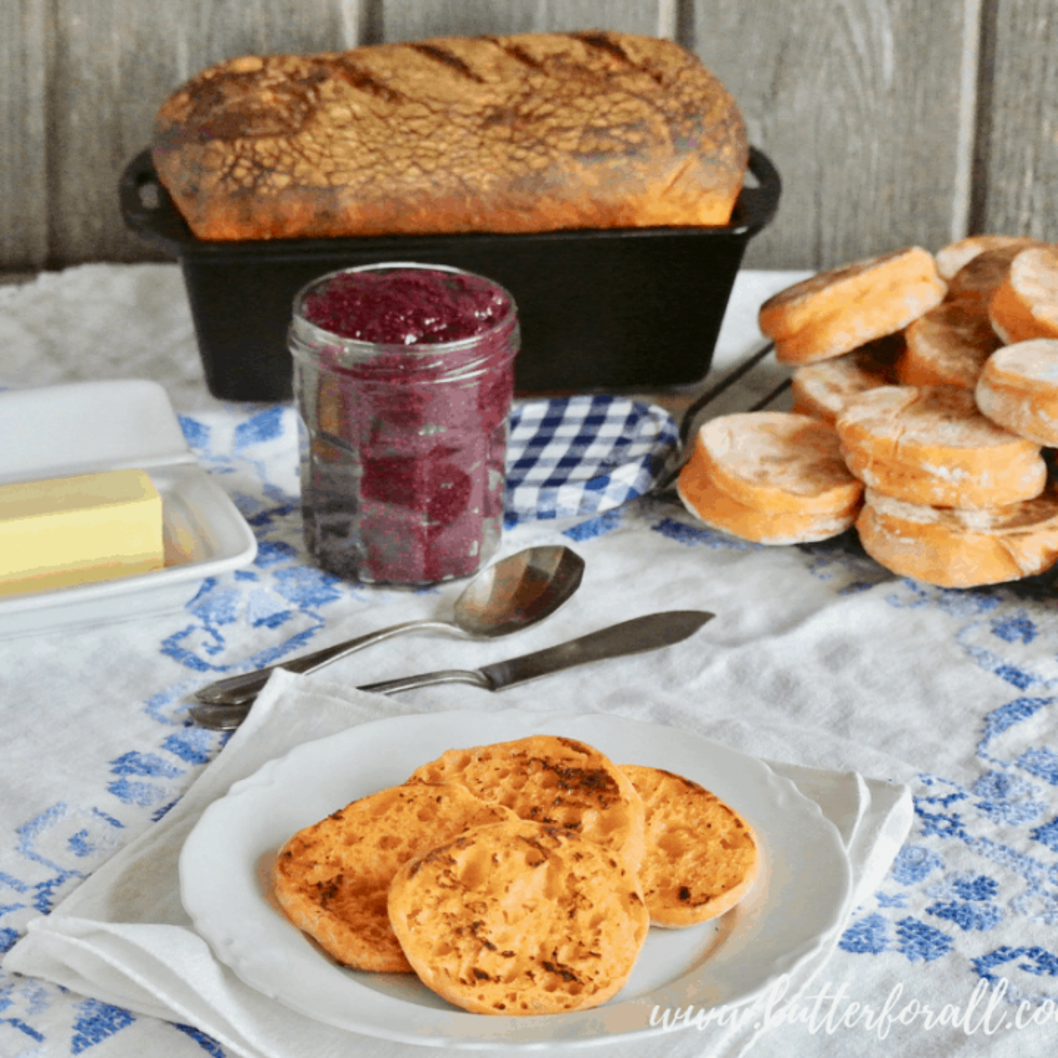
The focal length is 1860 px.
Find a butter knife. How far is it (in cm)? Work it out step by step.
Pixel: (526, 663)
Opposite edges: (196, 720), (711, 614)
Span in the image = sqrt((711 - 196)**2 + (720 - 614)**2) = 526 px
True span ~ 18.7 cm
Depth = focal length * true span / span in the image = 1860 * 18.7 / 526 = 66.1 cm
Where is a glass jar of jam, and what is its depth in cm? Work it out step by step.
Pixel: (404, 420)
Opposite edges: (401, 582), (404, 265)
Span in the image = sqrt((404 - 401)**2 + (582 - 265)**2) = 317 px
True span ~ 11.7 cm
Depth = focal length * true span / span in the image = 1860 * 11.7 / 317 = 68.6 cm
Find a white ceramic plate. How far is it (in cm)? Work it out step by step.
Pixel: (409, 1004)
Opposite edges: (180, 869), (850, 886)
Span in the image = sqrt((850 - 180)**2 + (886 - 869)**2) = 670 px
True span ~ 19.0 cm
Depth = focal length * true span / span in the image = 1860 * 19.0 / 670 = 52.7 cm
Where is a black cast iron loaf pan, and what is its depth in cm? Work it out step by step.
Pixel: (548, 278)
Opposite edges: (125, 219), (731, 290)
Span in the image = sqrt((731 - 125)**2 + (290 - 219)**2) = 610 px
True span ~ 26.9 cm
Depth = focal length * true span / span in the image = 1860 * 26.9 / 610 = 82.0 cm
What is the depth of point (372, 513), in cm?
69.3
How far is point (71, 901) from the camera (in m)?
0.547
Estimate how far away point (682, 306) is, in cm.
83.8
